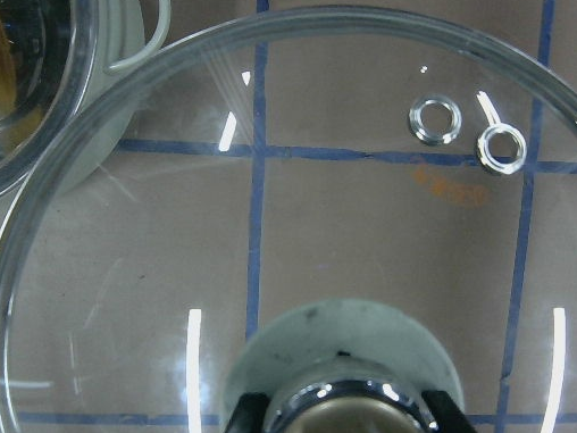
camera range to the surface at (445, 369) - 148mm
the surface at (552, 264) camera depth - 465mm
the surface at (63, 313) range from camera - 392mm
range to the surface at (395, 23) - 174mm
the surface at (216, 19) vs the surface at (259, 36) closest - the surface at (259, 36)
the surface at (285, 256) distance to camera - 449mm
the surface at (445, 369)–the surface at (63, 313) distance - 323mm
